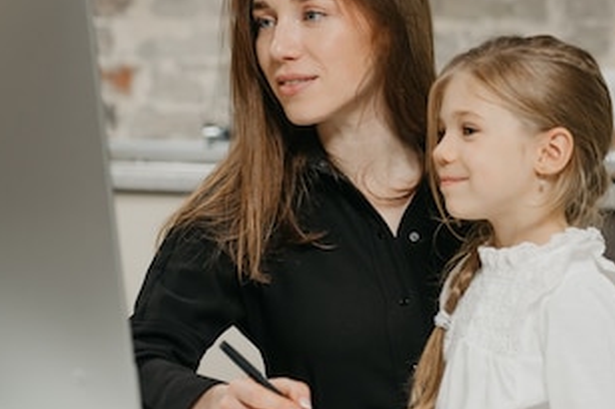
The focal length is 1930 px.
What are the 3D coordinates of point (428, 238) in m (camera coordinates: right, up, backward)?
(0.15, -0.04, -2.37)

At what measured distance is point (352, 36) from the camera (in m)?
2.33

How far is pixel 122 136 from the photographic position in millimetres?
4361

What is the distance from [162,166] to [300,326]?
158 cm

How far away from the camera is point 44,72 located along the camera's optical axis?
157cm

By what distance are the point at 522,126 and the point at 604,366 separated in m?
0.33

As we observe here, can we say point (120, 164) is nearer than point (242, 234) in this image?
No

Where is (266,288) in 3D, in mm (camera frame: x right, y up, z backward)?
(-50, -102, -2340)

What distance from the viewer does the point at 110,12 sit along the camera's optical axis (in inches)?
171

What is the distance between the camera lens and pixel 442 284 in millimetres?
2351

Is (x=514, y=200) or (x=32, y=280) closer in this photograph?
(x=32, y=280)

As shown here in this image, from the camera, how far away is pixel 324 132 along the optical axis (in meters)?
2.41

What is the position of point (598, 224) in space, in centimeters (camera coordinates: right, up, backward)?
(34, -2, -226)

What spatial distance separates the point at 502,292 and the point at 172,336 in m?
0.41

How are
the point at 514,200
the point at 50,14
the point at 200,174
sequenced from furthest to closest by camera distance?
the point at 200,174 > the point at 514,200 > the point at 50,14

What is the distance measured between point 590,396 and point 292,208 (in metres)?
0.51

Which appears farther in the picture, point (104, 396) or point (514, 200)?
point (514, 200)

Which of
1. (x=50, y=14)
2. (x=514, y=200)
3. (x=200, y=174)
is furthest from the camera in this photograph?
(x=200, y=174)

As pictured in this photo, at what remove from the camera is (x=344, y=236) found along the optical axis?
2349 millimetres

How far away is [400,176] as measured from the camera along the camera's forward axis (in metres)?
2.41

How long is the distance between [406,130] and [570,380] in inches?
20.0

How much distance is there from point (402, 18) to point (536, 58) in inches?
8.9

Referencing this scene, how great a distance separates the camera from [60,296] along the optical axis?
162 cm
